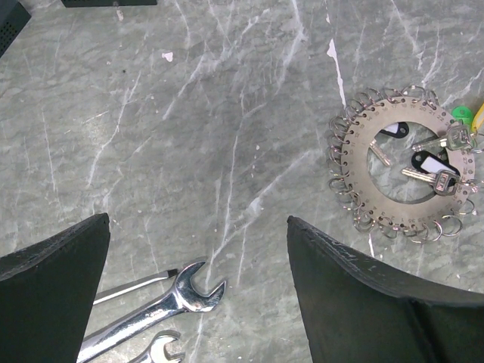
Q: lateral offset of the silver key @ (439, 181) from the end effector's fingertips.
(1) 239 mm right (2) 239 mm left
(1) 239 mm right
How far should the end effector advance along its axis to be level with the silver key @ (439, 181)?
(1) 133 mm (2) 64 mm (3) 31 mm (4) 15 mm
(1) 133 mm
